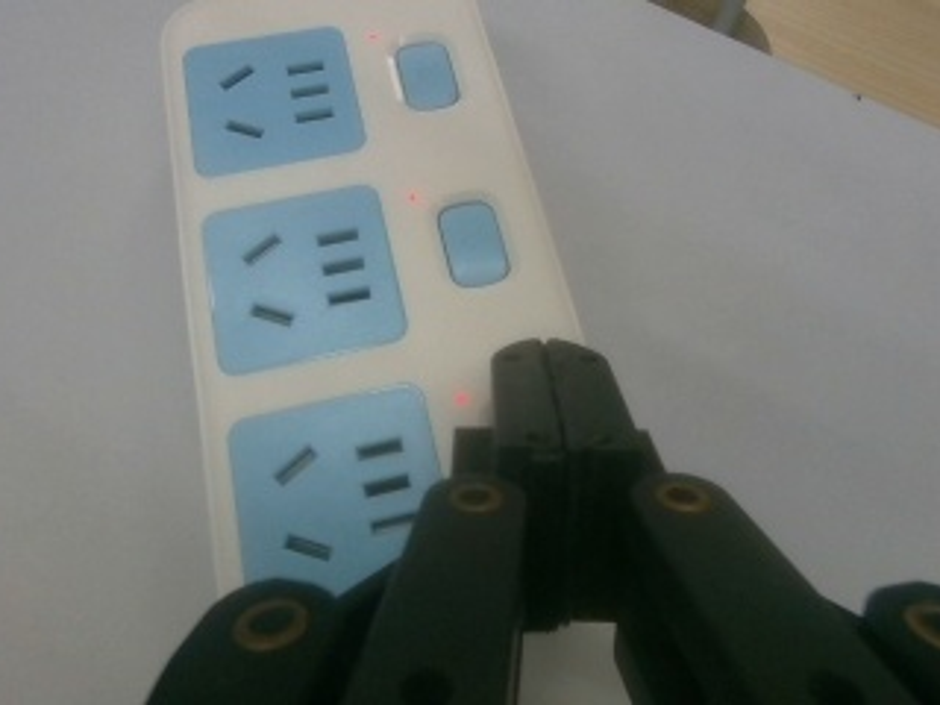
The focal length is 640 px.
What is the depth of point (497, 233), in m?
0.125
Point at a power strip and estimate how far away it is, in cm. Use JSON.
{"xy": [371, 268], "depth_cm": 12.1}
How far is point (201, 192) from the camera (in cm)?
12.5
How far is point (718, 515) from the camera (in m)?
0.069
